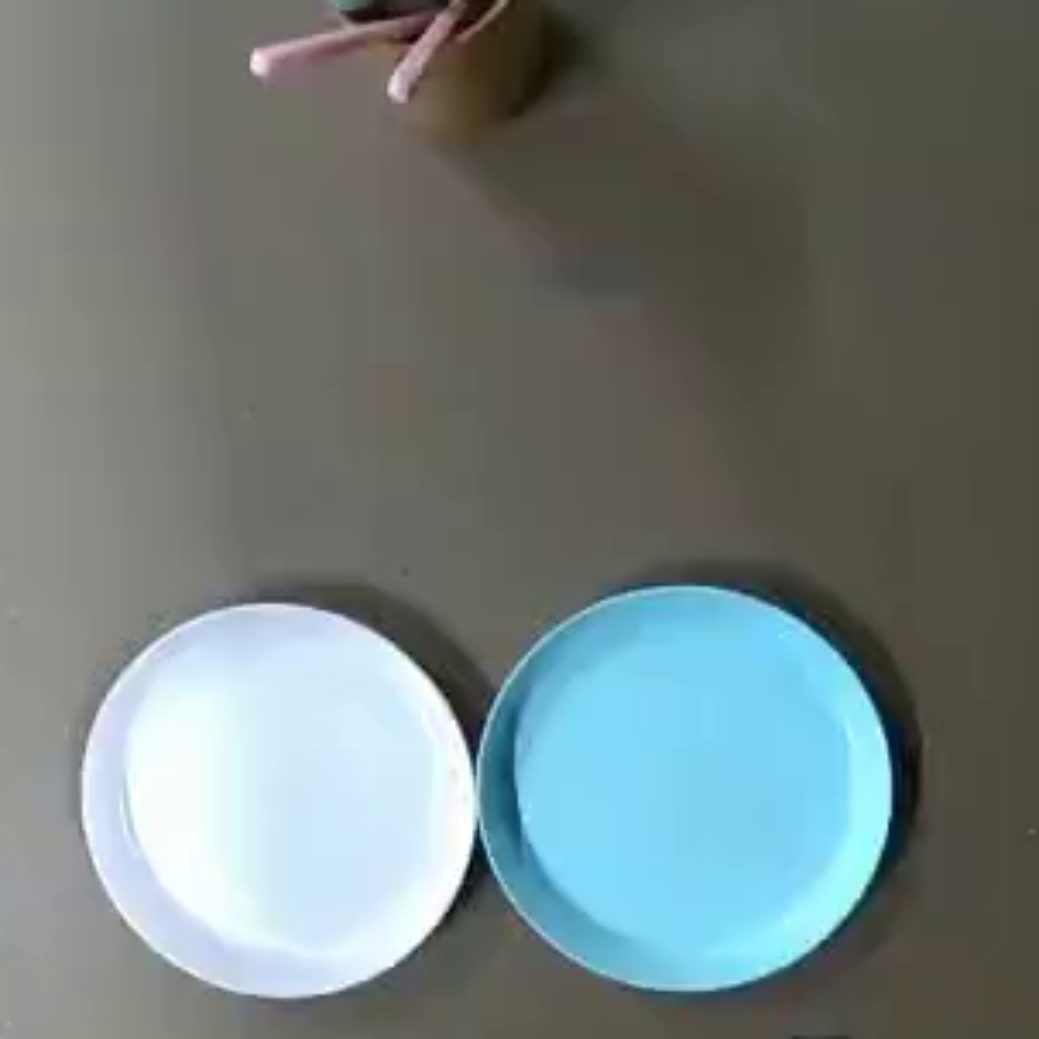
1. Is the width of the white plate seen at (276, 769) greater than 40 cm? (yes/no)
no
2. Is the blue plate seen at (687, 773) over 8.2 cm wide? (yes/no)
yes
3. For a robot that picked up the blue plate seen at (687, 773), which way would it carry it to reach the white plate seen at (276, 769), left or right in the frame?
left
